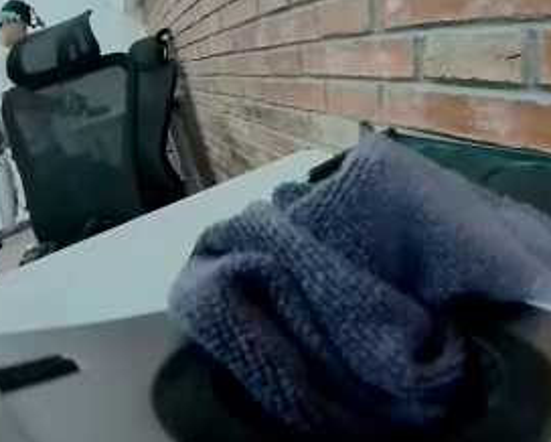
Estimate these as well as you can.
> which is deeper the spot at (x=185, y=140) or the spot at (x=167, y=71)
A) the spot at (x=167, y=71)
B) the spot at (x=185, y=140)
B)
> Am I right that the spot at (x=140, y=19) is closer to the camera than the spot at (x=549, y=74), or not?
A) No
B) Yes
A)
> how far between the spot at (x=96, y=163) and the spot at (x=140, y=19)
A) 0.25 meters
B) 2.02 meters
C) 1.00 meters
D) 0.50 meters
B)
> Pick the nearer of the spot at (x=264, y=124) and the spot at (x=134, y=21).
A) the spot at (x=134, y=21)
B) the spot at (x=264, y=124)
B)
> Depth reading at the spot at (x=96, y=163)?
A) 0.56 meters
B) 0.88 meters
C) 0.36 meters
B)
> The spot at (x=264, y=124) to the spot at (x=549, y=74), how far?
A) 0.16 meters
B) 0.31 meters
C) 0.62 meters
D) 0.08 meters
C)
